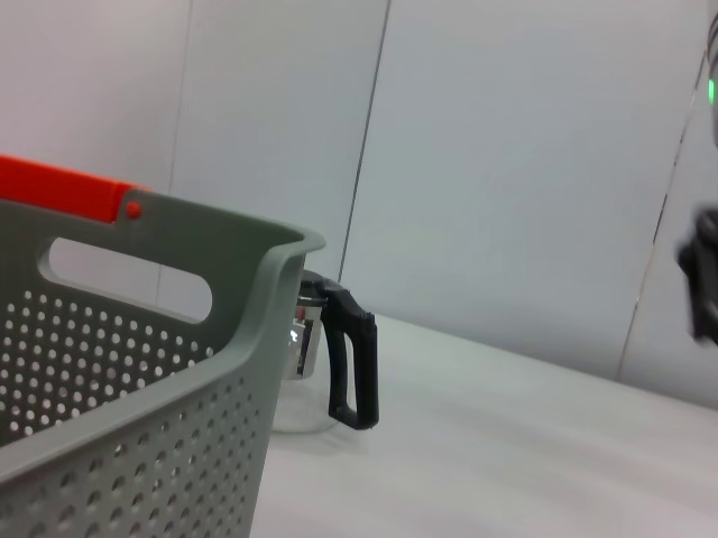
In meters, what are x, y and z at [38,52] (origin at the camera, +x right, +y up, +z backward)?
(-0.211, 0.149, -0.465)

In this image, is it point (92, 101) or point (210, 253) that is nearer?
point (210, 253)

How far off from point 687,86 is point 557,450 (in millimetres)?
456

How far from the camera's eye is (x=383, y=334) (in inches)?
33.51

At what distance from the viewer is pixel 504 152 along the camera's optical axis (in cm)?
86.3

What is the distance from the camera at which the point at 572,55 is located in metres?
0.818

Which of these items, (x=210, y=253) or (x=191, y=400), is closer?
(x=191, y=400)

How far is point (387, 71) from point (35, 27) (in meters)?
0.516

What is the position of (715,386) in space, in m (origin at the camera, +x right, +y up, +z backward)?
(0.436, -0.136, -0.828)

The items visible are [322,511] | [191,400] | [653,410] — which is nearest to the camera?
[191,400]

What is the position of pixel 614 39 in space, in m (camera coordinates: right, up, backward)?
(0.304, 0.272, -0.801)

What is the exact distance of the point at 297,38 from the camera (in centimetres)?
75.1

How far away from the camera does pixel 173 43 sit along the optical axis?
58.4 centimetres

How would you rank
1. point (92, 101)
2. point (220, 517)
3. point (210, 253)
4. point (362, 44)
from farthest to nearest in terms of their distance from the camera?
1. point (362, 44)
2. point (92, 101)
3. point (210, 253)
4. point (220, 517)

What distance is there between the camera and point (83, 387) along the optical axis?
0.385 m

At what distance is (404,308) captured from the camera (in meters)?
0.942

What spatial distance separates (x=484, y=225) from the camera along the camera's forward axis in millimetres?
886

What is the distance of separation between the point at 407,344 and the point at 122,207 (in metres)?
0.511

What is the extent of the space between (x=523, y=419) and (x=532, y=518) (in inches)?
7.19

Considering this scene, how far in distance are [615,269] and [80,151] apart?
0.625 m

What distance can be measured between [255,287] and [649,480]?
18.12 inches

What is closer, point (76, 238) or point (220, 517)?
point (220, 517)

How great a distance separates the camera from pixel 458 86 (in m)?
0.869
